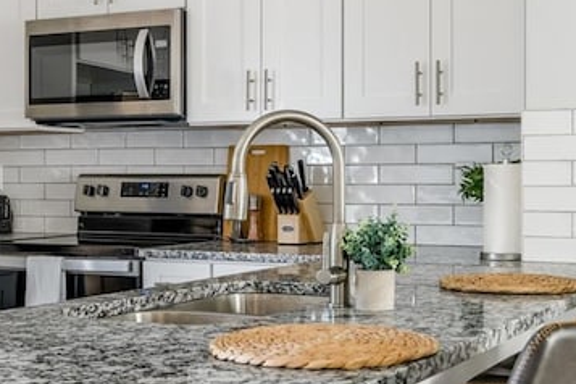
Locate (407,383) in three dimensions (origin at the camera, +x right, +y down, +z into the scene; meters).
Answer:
(0.15, 0.25, 1.30)

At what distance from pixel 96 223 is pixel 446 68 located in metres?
1.79

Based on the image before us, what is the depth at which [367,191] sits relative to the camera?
422 centimetres

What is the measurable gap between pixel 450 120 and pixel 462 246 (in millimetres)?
552

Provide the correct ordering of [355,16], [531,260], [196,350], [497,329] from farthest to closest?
[355,16] > [531,260] > [497,329] > [196,350]

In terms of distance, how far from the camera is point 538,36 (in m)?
3.21

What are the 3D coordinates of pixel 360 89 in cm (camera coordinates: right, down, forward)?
(28, -39, 387)

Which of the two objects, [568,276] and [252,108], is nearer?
[568,276]

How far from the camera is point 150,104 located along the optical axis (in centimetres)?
411

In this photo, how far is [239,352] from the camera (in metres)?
1.35

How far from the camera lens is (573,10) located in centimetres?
316

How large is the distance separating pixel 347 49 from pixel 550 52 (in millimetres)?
920

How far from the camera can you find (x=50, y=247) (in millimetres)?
3987

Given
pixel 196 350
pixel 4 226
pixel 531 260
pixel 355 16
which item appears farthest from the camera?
pixel 4 226

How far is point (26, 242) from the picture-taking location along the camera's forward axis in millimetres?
4049

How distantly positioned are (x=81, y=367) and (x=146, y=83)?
2901 mm

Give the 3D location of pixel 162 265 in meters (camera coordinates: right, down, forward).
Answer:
(-0.48, 0.28, 3.79)

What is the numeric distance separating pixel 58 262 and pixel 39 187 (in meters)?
1.02

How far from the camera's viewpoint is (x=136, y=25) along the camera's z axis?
418cm

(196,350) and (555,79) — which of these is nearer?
(196,350)

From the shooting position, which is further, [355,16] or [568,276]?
[355,16]

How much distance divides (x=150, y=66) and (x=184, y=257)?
86 centimetres

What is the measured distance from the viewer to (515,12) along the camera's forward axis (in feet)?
11.9
